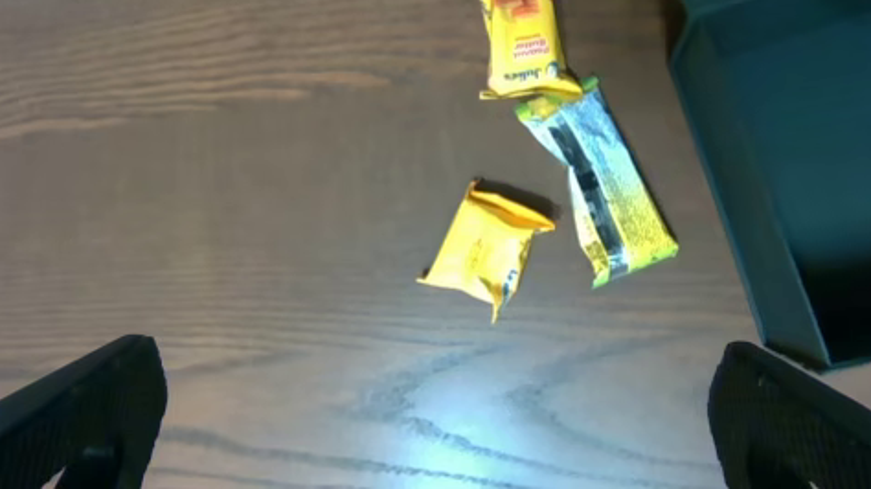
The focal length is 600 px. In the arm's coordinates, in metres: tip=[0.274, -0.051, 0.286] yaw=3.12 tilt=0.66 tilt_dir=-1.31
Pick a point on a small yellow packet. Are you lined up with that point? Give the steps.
Small yellow packet: pixel (482, 249)
Spot straight below the gripper: (526, 291)
Gap right in the picture ~ -0.025 m
Gap up in the picture ~ 0.026 m
Picture right, in the arm's axes = (cos(yaw), sin(yaw)) = (cos(3.12), sin(3.12)) = (-1.000, 0.022)
Picture up, in the arm's axes = (-sin(yaw), cos(yaw)) = (-0.022, -1.000)
Move = gap right * picture right + gap up * picture up = -0.025 * (-1.000, 0.022) + 0.026 * (-0.022, -1.000) = (0.024, -0.027) m
Goal = tip + move = (0.274, -0.051) + (0.024, -0.027) = (0.298, -0.078) m
Length of the move = sqrt(0.024**2 + (-0.027)**2) = 0.036 m
Lined up (within 0.02 m)? 0.036 >= 0.02, so no
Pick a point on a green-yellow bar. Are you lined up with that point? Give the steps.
Green-yellow bar: pixel (603, 186)
Spot straight below the gripper: (526, 291)
Gap right in the picture ~ 0.048 m
Gap up in the picture ~ 0.063 m
Picture right, in the arm's axes = (cos(yaw), sin(yaw)) = (cos(3.12), sin(3.12)) = (-1.000, 0.022)
Picture up, in the arm's axes = (-sin(yaw), cos(yaw)) = (-0.022, -1.000)
Move = gap right * picture right + gap up * picture up = 0.048 * (-1.000, 0.022) + 0.063 * (-0.022, -1.000) = (-0.049, -0.062) m
Goal = tip + move = (0.274, -0.051) + (-0.049, -0.062) = (0.225, -0.113) m
Length of the move = sqrt((-0.049)**2 + (-0.062)**2) = 0.079 m
Lined up (within 0.02 m)? 0.079 >= 0.02, so no
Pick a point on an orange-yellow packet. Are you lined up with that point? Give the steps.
Orange-yellow packet: pixel (511, 11)
Spot straight below the gripper: (526, 291)
Gap right in the picture ~ -0.005 m
Gap up in the picture ~ 0.175 m
Picture right, in the arm's axes = (cos(yaw), sin(yaw)) = (cos(3.12), sin(3.12)) = (-1.000, 0.022)
Picture up, in the arm's axes = (-sin(yaw), cos(yaw)) = (-0.022, -1.000)
Move = gap right * picture right + gap up * picture up = -0.005 * (-1.000, 0.022) + 0.175 * (-0.022, -1.000) = (0.001, -0.175) m
Goal = tip + move = (0.274, -0.051) + (0.001, -0.175) = (0.275, -0.226) m
Length of the move = sqrt(0.001**2 + (-0.175)**2) = 0.175 m
Lined up (within 0.02 m)? 0.175 >= 0.02, so no
